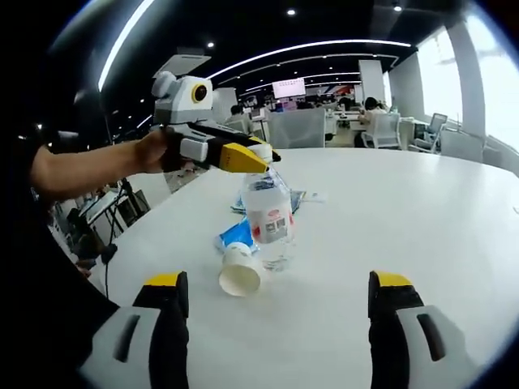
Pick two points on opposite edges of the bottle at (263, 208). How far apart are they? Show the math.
Physical size ≈ 5.5 cm
Edges: (246, 214), (290, 201)
Size in pixels = √((290 − 246)² + (214 − 201)²) = 46 px
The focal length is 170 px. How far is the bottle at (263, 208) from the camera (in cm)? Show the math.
Depth = focal length × physical size / size in pixels = 170 × 5.5 / 46 = 20.3 cm
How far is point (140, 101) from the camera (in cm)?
335.8
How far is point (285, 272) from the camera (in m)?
0.30
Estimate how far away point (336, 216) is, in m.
0.42
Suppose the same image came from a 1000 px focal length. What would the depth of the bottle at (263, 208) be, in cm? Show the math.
Depth = focal length × physical size / size in pixels = 1000 × 5.5 / 46 = 119.6 cm
